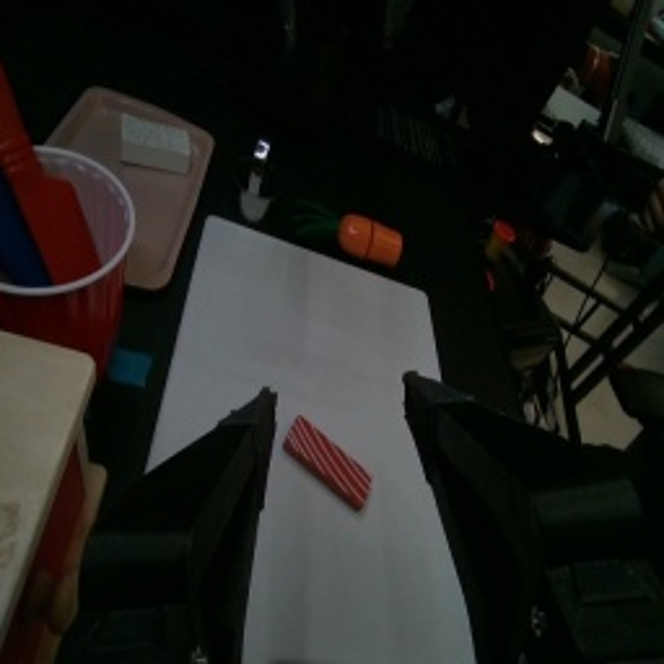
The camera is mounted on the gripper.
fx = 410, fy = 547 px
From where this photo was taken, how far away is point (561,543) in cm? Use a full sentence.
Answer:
The estimated depth of point (561,543) from the camera is 7.1 centimetres.
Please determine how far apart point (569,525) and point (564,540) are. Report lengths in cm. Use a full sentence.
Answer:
Taking depth into account, point (569,525) and point (564,540) are 0.2 centimetres apart.
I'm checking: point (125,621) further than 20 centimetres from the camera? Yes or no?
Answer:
no
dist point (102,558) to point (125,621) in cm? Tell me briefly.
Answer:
Straight-line distance, point (102,558) to point (125,621): 0.9 centimetres.
